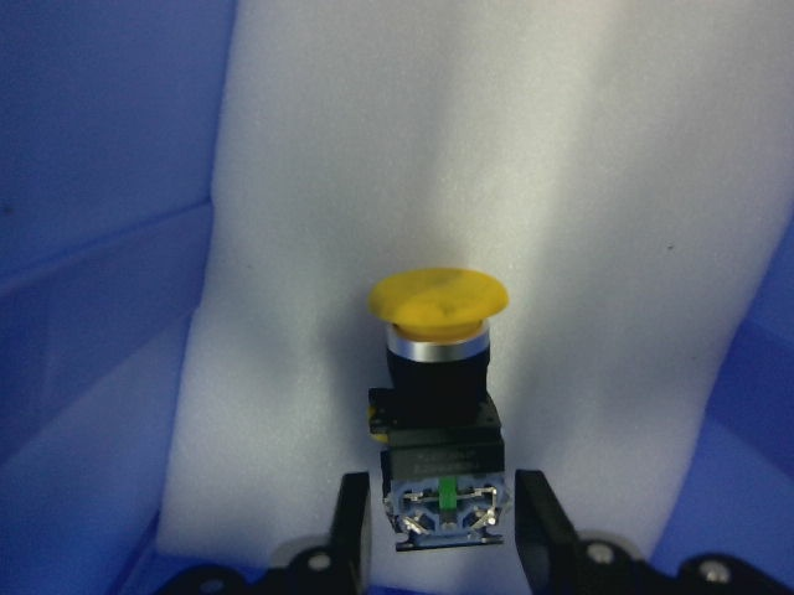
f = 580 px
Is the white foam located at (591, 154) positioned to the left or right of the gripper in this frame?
right
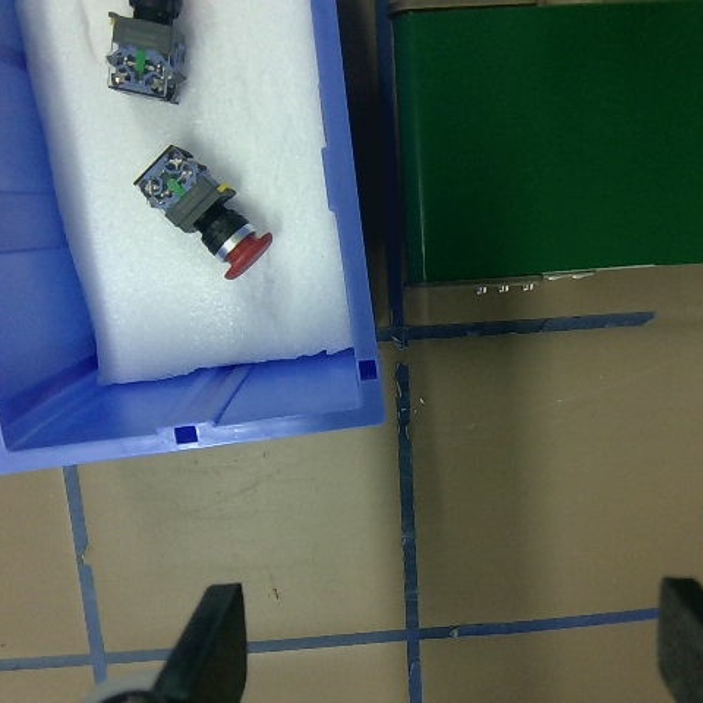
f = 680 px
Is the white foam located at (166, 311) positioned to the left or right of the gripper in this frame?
left
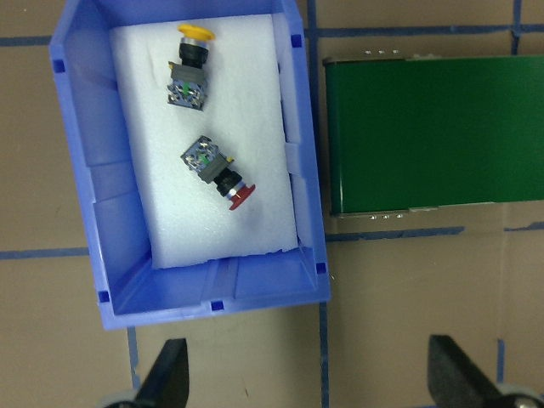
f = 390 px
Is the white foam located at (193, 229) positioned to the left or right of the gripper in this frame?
left
